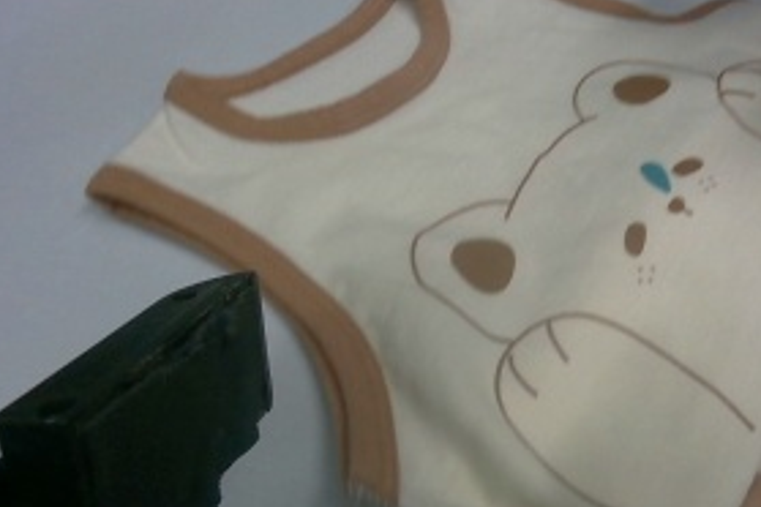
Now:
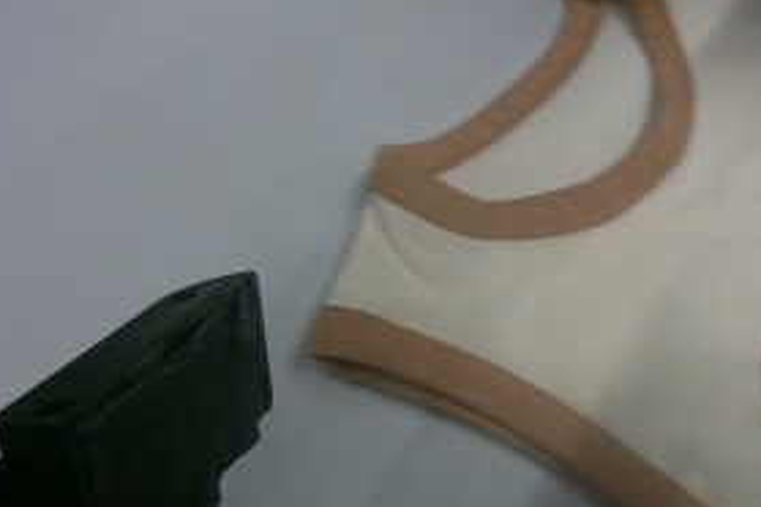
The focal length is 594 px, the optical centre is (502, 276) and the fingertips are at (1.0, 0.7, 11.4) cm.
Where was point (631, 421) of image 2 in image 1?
[314, 256]
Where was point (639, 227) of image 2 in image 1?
[366, 141]
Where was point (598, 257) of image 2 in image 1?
[326, 156]
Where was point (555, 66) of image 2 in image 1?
[342, 35]
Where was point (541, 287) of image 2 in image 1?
[277, 172]
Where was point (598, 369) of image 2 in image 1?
[302, 223]
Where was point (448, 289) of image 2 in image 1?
[208, 168]
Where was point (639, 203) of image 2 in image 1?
[372, 125]
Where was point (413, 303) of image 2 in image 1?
[178, 172]
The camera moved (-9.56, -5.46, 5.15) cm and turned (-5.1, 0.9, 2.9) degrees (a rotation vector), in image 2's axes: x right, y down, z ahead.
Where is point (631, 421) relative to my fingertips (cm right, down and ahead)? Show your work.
Same point in image 1: (314, 256)
Lens distortion: small
With the camera's turn undone = (314, 256) rotated by (5.1, -0.9, -2.9) degrees = (300, 212)
Shift in x = 300 - 631 = -331 px
Pixels from centre = 300 - 502 = -202 px
Depth = (focal length × move right - pixels from centre × move ahead) / shift = (594 × (-9.56) - (-202) × 5.15) / (-331) = (-5678.64 - (-1040.3)) / (-331) = -4638.34 / (-331) = 14.0 cm
Right of the camera = (x - centre x) × depth / focal length = (631 - 502) × 14.0 / 594 = 3.0 cm
Down from the camera = (y - centre y) × depth / focal length = (421 - 276) × 14.0 / 594 = 3.4 cm
Offset = (right, down, depth) - fingertips = (3.0, 3.4, 14.0) - (1.0, 0.7, 11.4) = (2.0, 2.7, 2.6) cm
Between the fingers? no
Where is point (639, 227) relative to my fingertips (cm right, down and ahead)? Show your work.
Same point in image 1: (366, 141)
Lens distortion: small
With the camera's turn undone = (366, 141) rotated by (5.1, -0.9, -2.9) degrees = (344, 91)
Shift in x = 344 - 639 = -295 px
Pixels from centre = 344 - 502 = -158 px
Depth = (focal length × move right - pixels from centre × move ahead) / shift = (594 × (-9.56) - (-158) × 5.15) / (-295) = (-5678.64 - (-813.7)) / (-295) = -4864.94 / (-295) = 16.5 cm
Right of the camera = (x - centre x) × depth / focal length = (639 - 502) × 16.5 / 594 = 3.8 cm
Down from the camera = (y - centre y) × depth / focal length = (227 - 276) × 16.5 / 594 = -1.4 cm
Offset = (right, down, depth) - fingertips = (3.8, -1.4, 16.5) - (1.0, 0.7, 11.4) = (2.8, -2.1, 5.1) cm
Between the fingers? no
